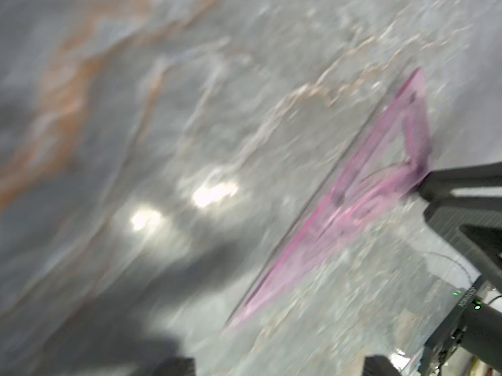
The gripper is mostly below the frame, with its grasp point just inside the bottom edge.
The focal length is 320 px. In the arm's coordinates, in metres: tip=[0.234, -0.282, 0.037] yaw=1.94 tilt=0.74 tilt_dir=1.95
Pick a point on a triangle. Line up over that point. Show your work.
Triangle: pixel (346, 208)
Where the gripper would land: (231, 329)
Error right in the picture ≈ 0.058 m
Error up in the picture ≈ 0.024 m
Picture right, in the arm's axes = (cos(yaw), sin(yaw)) = (cos(1.94), sin(1.94)) = (-0.361, 0.933)
Picture up, in the arm's axes = (-sin(yaw), cos(yaw)) = (-0.933, -0.361)
Move = error right · picture right + error up · picture up = 0.058 · (-0.361, 0.933) + 0.024 · (-0.933, -0.361) = (-0.043, 0.045) m
Goal = tip + move = (0.234, -0.282) + (-0.043, 0.045) = (0.191, -0.237) m
Distance to move = √((-0.043)² + 0.045²) = 0.062 m
Lined up before moving (within 0.02 m)? 0.062 ≥ 0.02, so no
